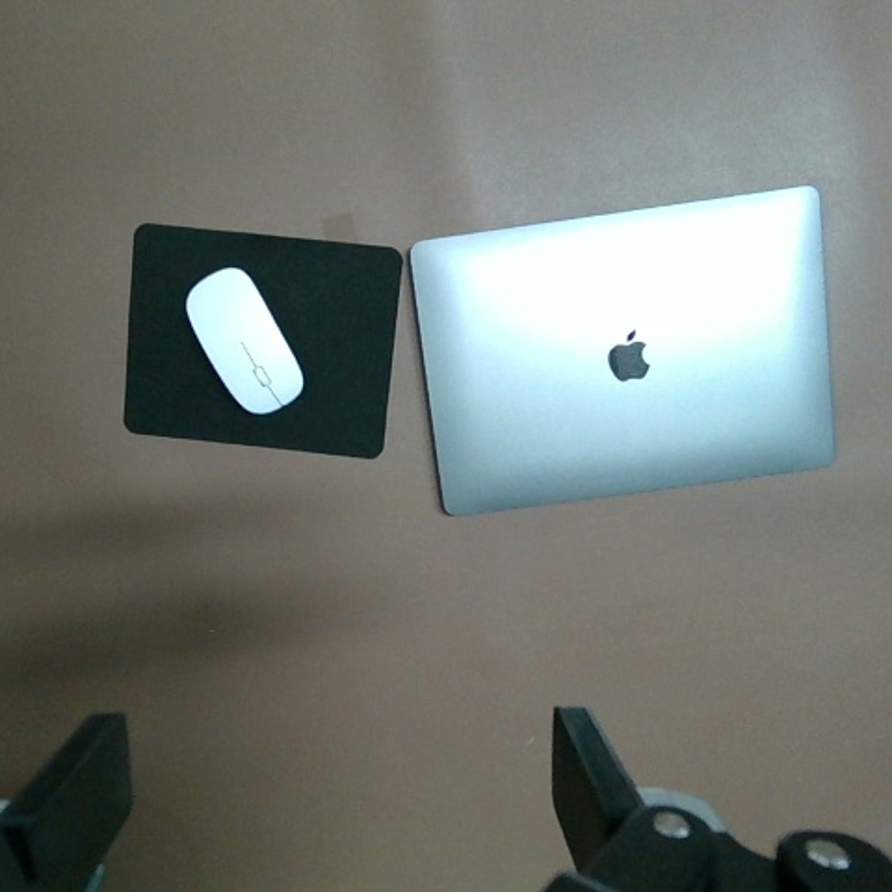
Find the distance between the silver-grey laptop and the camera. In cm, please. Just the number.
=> 54.1
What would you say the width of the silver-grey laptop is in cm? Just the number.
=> 20.9
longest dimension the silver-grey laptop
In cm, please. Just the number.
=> 30.2
